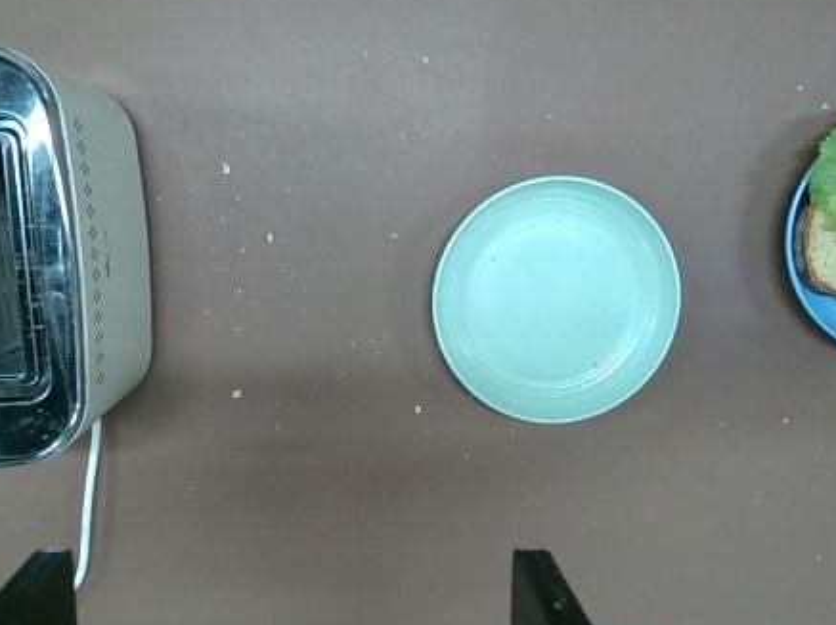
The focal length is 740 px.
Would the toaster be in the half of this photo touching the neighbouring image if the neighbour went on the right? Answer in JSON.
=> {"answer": "no"}
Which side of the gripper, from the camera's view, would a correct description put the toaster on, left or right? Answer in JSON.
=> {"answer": "left"}
